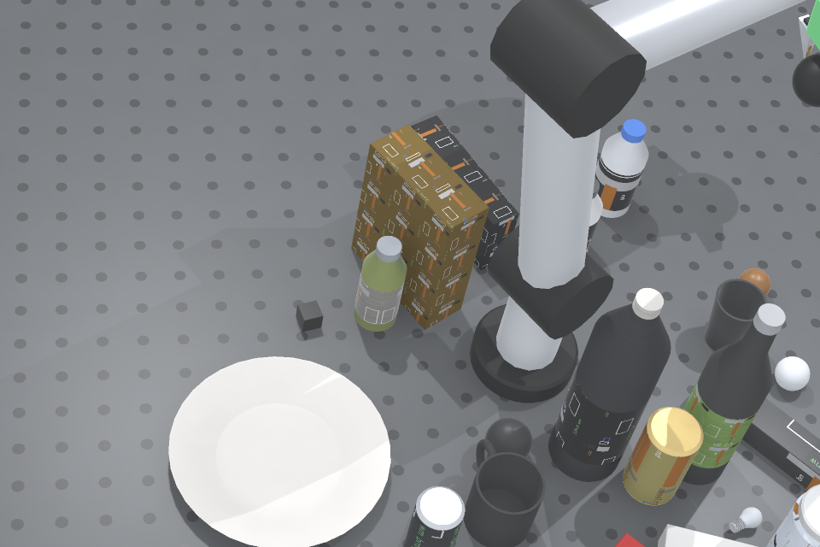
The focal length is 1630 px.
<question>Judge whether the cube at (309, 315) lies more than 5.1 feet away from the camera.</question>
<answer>Yes</answer>
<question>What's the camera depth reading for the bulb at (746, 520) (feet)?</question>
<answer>6.3 feet</answer>
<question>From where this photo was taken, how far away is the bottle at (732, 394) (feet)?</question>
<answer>5.9 feet</answer>
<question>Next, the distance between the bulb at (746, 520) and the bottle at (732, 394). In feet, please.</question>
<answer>0.6 feet</answer>
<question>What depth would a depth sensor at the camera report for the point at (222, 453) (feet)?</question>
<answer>6.2 feet</answer>
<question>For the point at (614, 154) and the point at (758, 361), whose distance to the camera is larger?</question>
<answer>The point at (614, 154)</answer>
